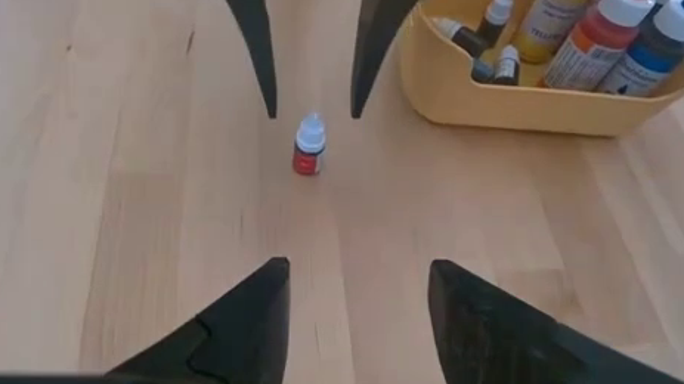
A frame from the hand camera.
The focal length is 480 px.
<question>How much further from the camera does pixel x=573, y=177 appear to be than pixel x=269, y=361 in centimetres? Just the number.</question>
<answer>25.9</answer>
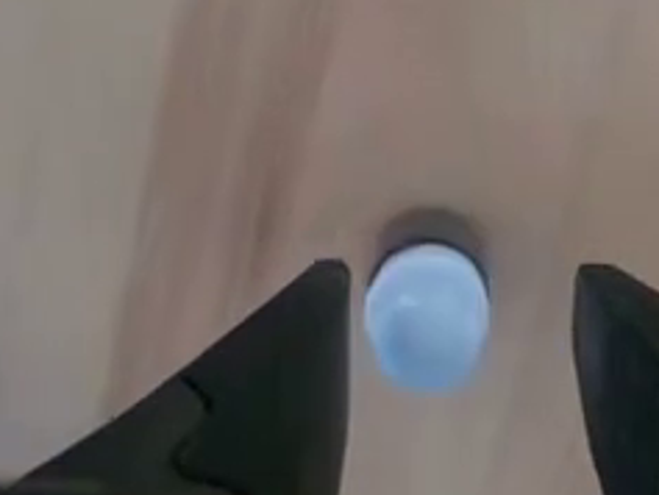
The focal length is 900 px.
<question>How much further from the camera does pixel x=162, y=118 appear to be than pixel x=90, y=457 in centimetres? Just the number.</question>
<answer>8.4</answer>
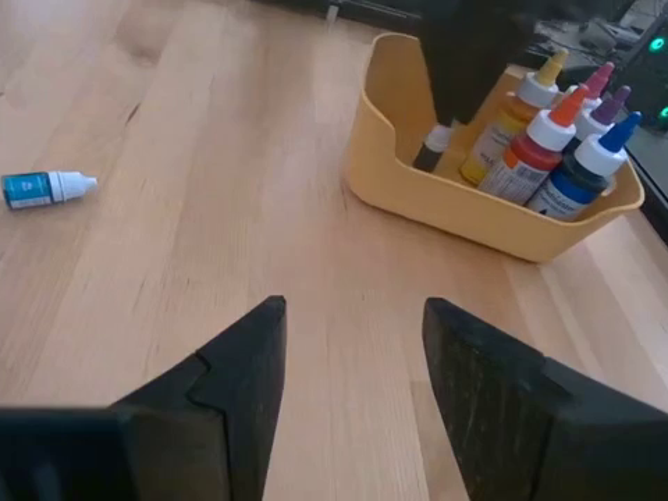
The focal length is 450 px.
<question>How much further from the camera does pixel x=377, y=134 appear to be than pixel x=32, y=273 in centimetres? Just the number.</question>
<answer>5.9</answer>
